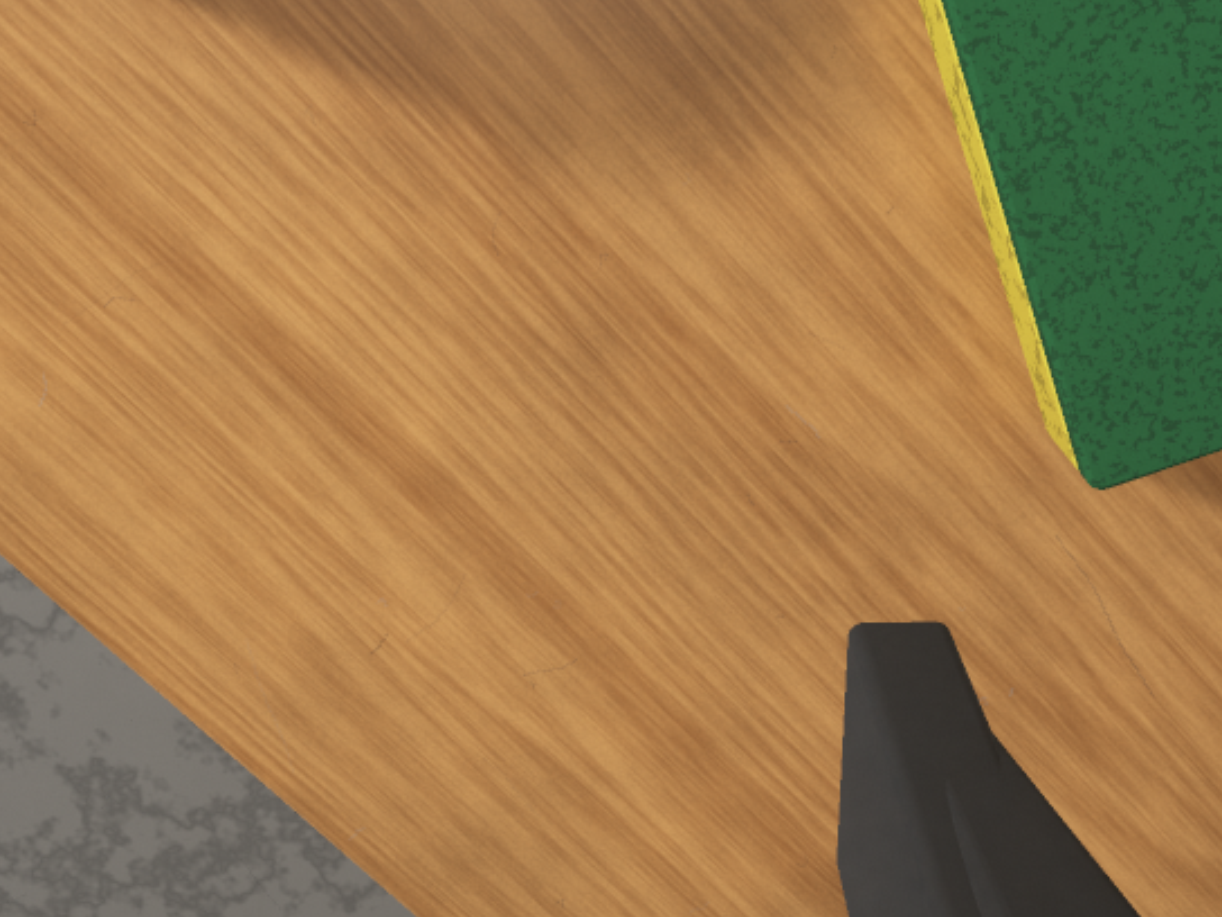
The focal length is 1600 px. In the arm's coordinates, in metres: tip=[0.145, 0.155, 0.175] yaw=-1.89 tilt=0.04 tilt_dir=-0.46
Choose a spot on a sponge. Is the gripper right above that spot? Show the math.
Sponge: pixel (1182, 158)
Spot straight below the gripper: (512, 226)
Error right in the image: about 0.106 m
Error up in the image: about 0.015 m
Image right, in the arm's axes = (cos(yaw), sin(yaw)) = (cos(-1.89), sin(-1.89)) = (-0.314, -0.949)
Image up, in the arm's axes = (-sin(yaw), cos(yaw)) = (0.949, -0.314)
Move = error right * image right + error up * image up = 0.106 * (-0.314, -0.949) + 0.015 * (0.949, -0.314) = (-0.019, -0.105) m
Goal = tip + move = (0.145, 0.155) + (-0.019, -0.105) = (0.126, 0.050) m
Distance to move = sqrt((-0.019)^2 + (-0.105)^2) = 0.107 m
Lined up (within 0.02 m)? 0.107 >= 0.02, so no
